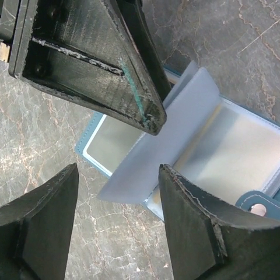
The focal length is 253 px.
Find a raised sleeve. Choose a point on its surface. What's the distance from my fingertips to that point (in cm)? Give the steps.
Where the fingertips would meet: at (117, 169), depth ~ 15.0 cm
Raised sleeve: at (172, 146), depth ~ 16.7 cm
Forward = object depth - fingertip depth = 16.7 - 15.0 = 1.7 cm
Right of the fingertips ~ 3.6 cm
Down from the fingertips ~ -1.3 cm
Straight-line distance = sqrt(forward**2 + right**2 + down**2) = sqrt(1.7**2 + 3.6**2 + (-1.3)**2) = 4.2 cm
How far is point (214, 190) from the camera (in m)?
0.168
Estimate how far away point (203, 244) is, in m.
0.071
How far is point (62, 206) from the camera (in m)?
0.107
